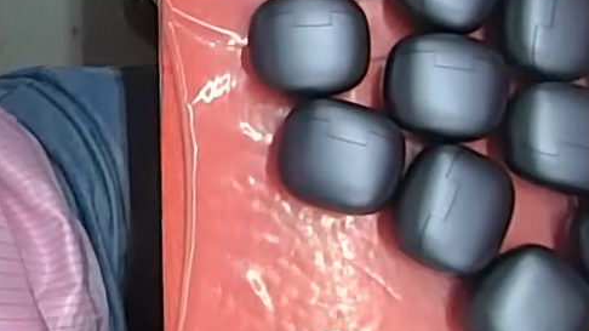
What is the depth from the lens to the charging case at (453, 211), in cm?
32.7
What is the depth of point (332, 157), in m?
0.317
